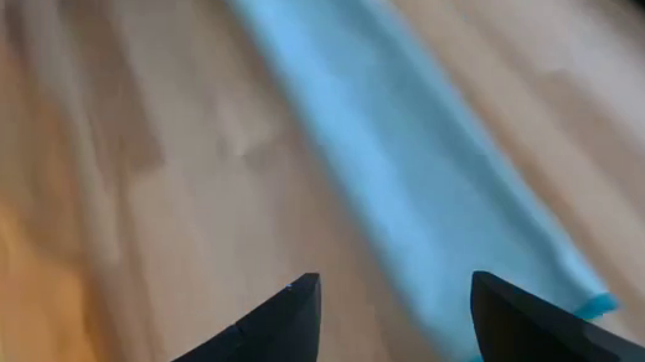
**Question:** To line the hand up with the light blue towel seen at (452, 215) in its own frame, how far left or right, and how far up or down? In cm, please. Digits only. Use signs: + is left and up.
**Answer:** [-4.0, -2.1]

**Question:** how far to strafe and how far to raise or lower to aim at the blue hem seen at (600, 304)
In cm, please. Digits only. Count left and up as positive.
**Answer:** [-10.9, -5.4]

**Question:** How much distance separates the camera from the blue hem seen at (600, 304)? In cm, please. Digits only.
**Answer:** 20.2

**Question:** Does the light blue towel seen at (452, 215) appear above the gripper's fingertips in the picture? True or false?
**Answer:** True

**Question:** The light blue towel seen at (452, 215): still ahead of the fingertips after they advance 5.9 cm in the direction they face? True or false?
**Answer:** True

